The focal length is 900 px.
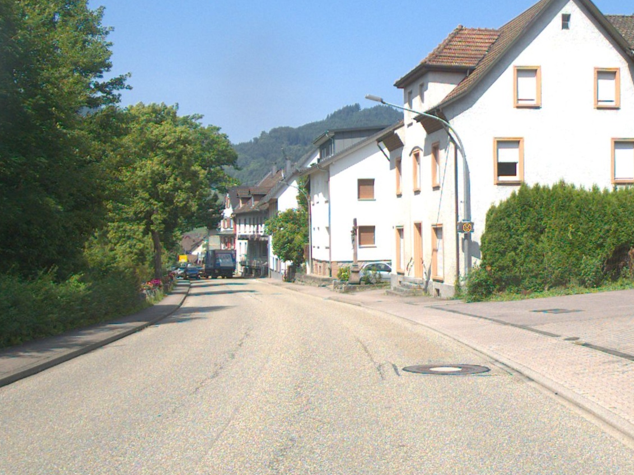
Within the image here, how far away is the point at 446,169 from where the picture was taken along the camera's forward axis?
35.6m

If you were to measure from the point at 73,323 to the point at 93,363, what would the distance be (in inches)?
308

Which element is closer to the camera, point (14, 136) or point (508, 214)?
point (14, 136)

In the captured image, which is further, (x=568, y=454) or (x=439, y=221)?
(x=439, y=221)

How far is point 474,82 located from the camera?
114 ft

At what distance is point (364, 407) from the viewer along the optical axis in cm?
949

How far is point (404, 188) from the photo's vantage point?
42.8 metres

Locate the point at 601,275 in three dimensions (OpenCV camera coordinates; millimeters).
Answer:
(9878, 1262, 30605)

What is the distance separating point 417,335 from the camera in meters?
18.7

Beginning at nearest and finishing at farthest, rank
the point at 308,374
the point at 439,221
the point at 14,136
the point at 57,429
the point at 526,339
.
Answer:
the point at 57,429, the point at 308,374, the point at 526,339, the point at 14,136, the point at 439,221

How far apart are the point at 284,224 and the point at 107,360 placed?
59.9 meters

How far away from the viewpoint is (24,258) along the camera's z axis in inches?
1045

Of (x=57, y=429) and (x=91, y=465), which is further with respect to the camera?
(x=57, y=429)

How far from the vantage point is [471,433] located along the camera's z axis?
7.94 m

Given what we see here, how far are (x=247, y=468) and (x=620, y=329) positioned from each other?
1125cm

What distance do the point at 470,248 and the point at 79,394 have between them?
25100 millimetres

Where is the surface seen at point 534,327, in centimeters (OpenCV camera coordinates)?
(444, 175, 1812)

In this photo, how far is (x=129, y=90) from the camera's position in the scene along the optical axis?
32331mm

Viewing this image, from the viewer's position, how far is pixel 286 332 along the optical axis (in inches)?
786

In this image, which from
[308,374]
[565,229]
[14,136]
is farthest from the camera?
[565,229]

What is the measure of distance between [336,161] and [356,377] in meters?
48.1

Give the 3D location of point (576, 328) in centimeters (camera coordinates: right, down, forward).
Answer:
(505, 169, 1725)

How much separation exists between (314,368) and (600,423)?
543 cm
